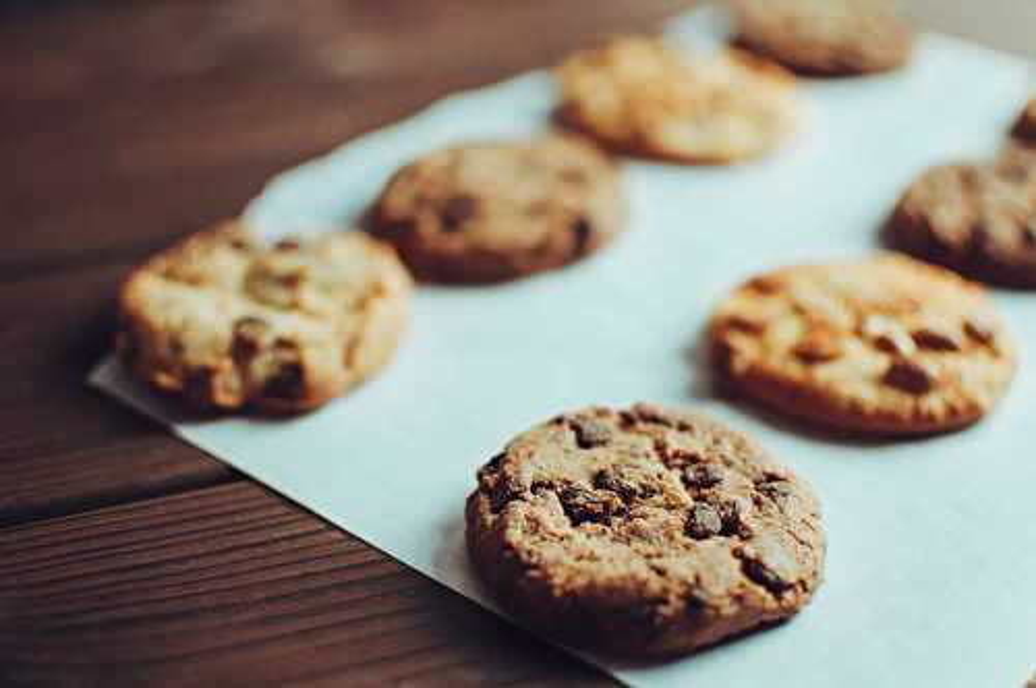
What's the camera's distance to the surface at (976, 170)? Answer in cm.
roughly 50.9 cm
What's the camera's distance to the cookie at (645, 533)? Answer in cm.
roughly 38.6 cm
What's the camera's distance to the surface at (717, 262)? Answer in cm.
roughly 49.5 cm
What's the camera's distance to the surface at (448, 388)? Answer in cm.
roughly 45.1 cm
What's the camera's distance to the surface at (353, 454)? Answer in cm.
roughly 43.1 cm
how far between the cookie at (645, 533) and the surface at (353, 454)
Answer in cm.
roughly 7.6 cm
